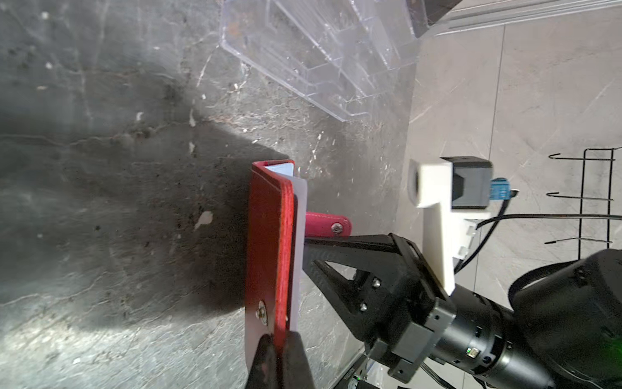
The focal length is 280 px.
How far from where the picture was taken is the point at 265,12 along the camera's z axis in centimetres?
18.2

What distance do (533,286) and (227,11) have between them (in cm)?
25.8

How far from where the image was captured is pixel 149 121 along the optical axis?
0.388ft

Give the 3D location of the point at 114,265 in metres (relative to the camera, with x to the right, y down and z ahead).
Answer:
(-0.084, 0.029, 0.110)

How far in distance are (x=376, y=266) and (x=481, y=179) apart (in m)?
0.087

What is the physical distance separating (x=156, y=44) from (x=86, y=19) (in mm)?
28

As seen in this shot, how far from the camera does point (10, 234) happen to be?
8.0cm

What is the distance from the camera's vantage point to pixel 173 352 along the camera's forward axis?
142 millimetres

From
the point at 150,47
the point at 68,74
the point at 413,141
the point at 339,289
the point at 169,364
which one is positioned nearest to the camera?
the point at 68,74

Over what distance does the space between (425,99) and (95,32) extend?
0.802m

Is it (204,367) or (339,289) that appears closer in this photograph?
(204,367)

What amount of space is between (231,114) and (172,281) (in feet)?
0.309

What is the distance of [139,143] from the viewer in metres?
0.115

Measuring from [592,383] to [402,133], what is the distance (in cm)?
52.9

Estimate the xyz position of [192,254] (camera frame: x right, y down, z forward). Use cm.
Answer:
(-6.6, 3.1, 14.7)

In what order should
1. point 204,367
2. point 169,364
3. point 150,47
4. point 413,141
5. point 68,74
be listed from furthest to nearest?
point 413,141 > point 204,367 > point 169,364 > point 150,47 > point 68,74

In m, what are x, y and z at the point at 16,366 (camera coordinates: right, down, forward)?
(-0.101, 0.055, 0.084)

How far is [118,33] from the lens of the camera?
0.103m

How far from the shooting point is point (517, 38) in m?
0.711

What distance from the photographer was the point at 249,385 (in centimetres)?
6.9

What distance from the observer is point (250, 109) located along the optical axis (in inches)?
7.09

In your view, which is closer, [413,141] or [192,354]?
[192,354]

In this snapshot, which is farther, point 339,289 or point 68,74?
point 339,289
